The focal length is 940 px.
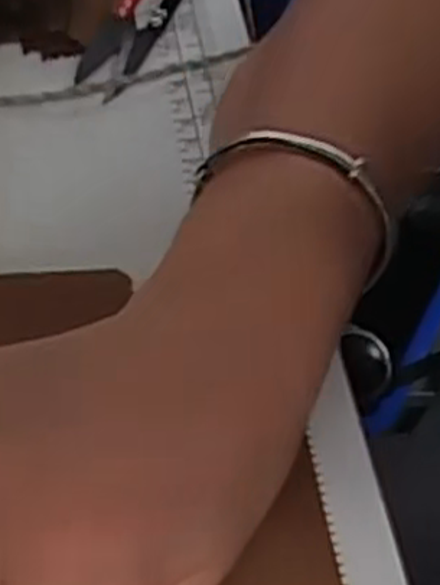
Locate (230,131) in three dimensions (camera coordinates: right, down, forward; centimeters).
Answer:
(0.3, -5.8, 35.5)

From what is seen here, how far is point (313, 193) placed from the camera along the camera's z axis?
10.58 inches

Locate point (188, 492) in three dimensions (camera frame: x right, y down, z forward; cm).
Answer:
(-0.7, 4.5, 20.8)

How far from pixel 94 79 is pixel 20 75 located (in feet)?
0.092

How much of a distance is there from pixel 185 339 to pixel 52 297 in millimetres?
96

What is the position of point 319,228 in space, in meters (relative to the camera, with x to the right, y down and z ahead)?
(0.027, -0.017, 0.264)

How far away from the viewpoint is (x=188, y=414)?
0.712ft

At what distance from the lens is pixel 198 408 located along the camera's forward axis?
0.219 meters

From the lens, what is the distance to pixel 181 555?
0.205m

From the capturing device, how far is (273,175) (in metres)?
0.273

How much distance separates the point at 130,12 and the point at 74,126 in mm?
57

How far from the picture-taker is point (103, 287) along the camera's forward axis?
0.318 meters

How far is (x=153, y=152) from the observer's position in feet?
1.175

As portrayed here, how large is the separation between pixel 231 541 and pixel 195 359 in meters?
0.044

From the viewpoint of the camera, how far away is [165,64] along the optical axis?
14.76 inches

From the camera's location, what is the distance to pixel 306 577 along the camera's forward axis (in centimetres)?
24.8
